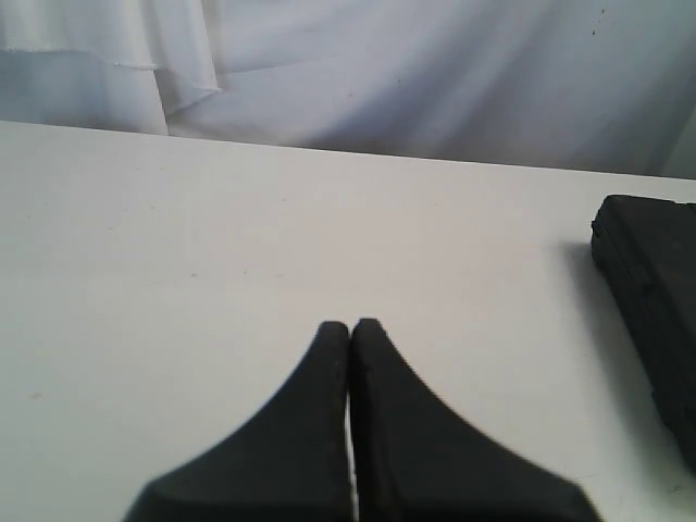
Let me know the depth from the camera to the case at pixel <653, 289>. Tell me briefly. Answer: Roughly 14.7 inches.
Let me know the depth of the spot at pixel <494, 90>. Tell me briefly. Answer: Roughly 31.2 inches.
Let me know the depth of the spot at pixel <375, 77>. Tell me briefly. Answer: Roughly 30.8 inches.
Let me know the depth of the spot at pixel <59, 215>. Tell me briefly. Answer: Roughly 20.4 inches.
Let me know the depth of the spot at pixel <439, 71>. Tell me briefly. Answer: Roughly 30.5 inches.
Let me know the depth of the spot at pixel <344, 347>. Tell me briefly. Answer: Roughly 4.0 inches.
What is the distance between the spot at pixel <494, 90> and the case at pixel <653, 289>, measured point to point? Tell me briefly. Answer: Around 19.3 inches, point to point.
